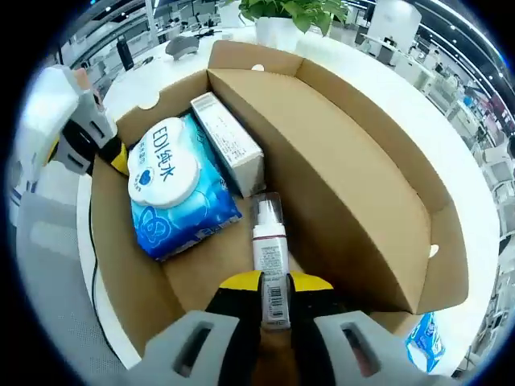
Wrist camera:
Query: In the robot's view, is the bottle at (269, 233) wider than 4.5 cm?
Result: no
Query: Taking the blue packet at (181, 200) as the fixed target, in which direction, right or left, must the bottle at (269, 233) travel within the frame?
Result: left
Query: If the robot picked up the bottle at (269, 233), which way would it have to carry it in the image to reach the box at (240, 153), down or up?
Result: up
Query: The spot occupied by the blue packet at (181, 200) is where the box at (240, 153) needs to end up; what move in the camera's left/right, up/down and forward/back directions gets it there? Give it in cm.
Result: left: 4; down: 3; back: 1
